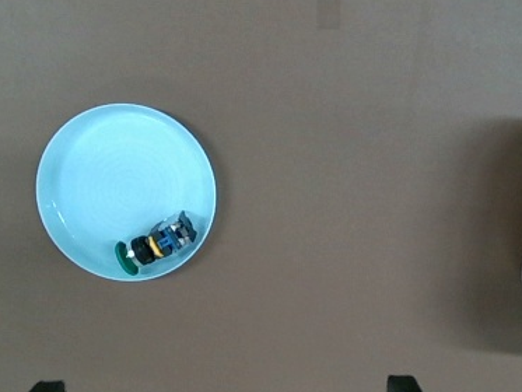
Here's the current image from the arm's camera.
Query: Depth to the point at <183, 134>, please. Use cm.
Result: 55.1 cm.
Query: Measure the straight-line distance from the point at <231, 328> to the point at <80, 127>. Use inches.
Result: 10.6 in.
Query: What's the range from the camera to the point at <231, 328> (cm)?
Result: 60.1 cm.
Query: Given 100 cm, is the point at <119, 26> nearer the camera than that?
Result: Yes.
